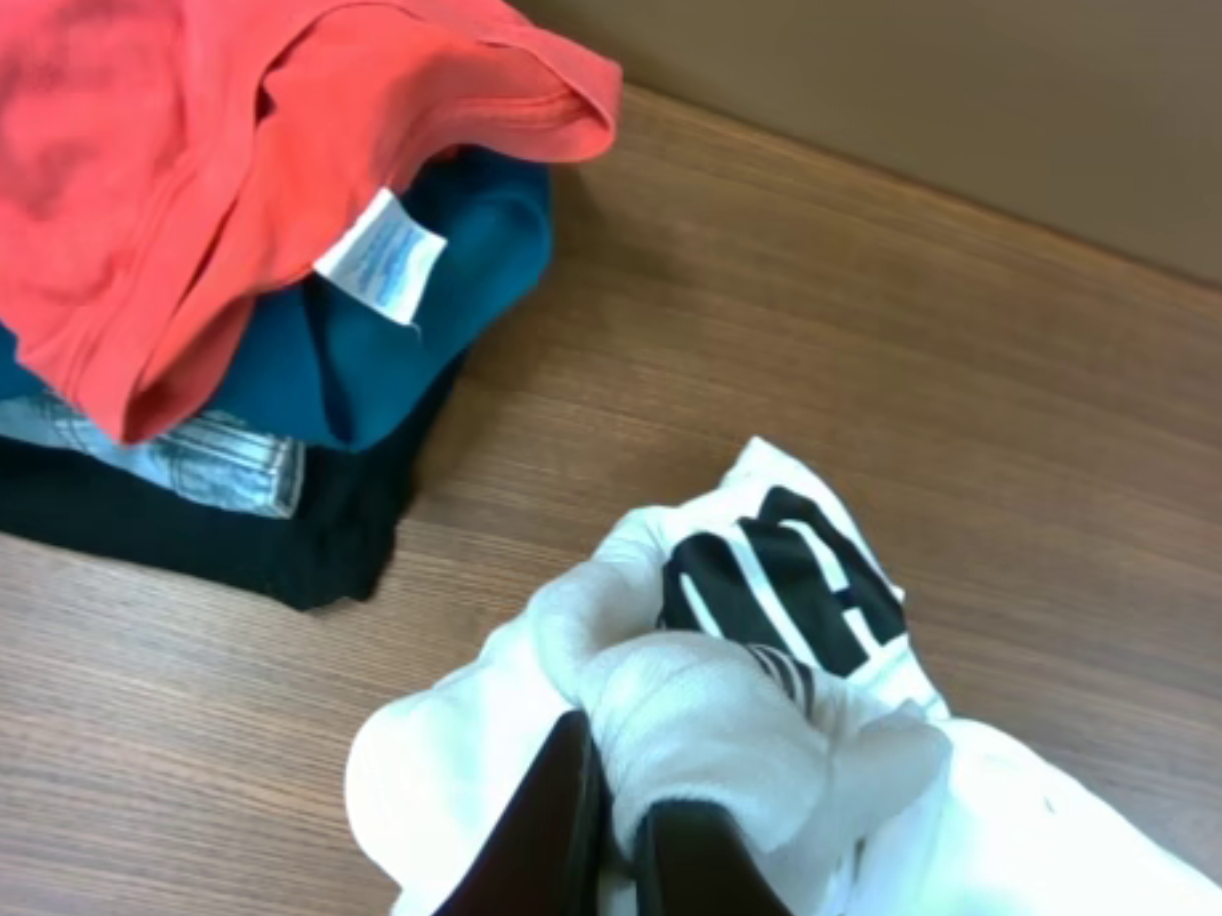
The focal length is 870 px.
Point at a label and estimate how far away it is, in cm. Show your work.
Pixel: (376, 267)
Edge pixels: (350, 229), (423, 292)
Span in the image = √((423 − 350)² + (292 − 229)²) = 96 px
Actual span ≈ 3.3 cm
Distance from the camera = focal length × actual span / span in the image = 870 × 3.3 / 96 = 29.9 cm
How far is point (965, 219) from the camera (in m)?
0.47
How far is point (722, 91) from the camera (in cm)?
44.6
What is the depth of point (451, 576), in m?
0.38
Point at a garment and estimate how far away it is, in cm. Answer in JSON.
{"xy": [105, 99], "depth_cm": 26.3}
